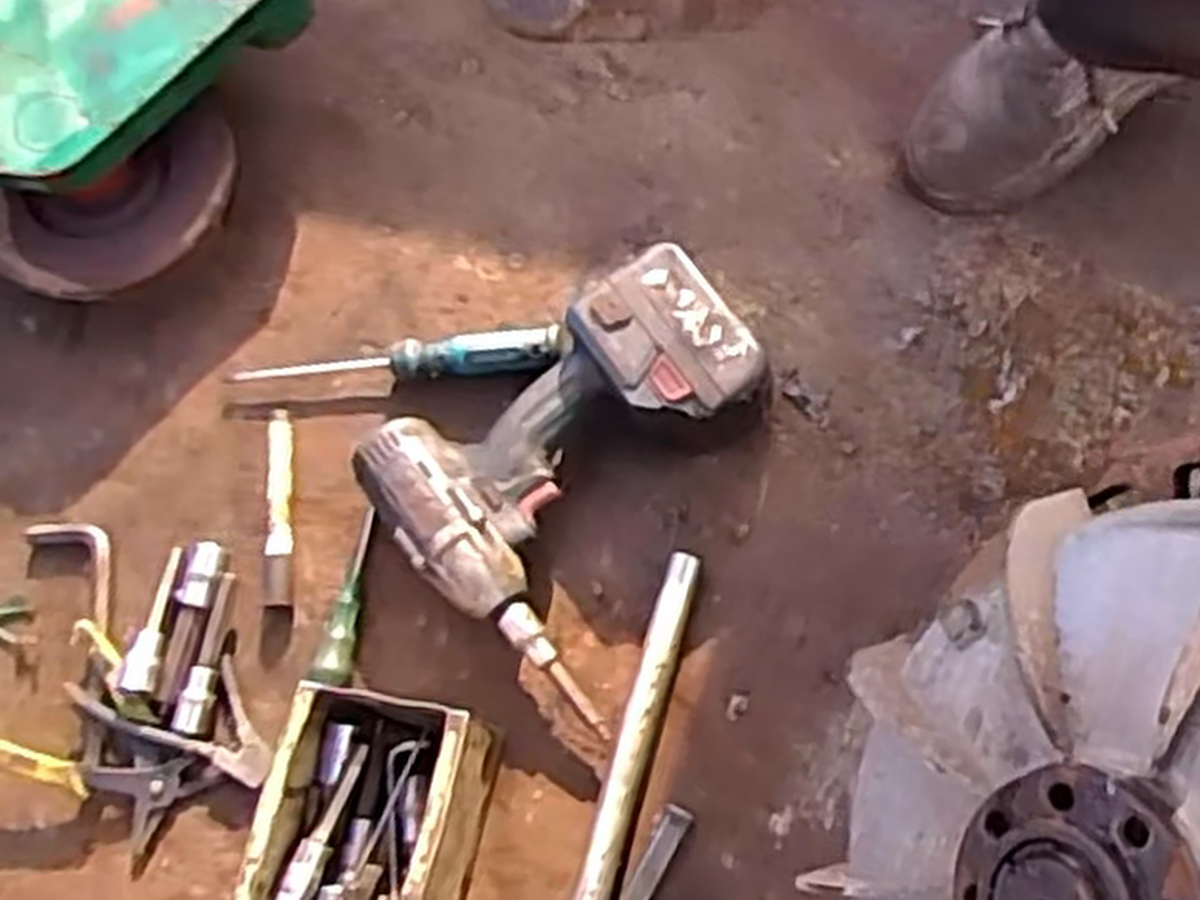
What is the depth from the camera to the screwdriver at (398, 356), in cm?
80.3
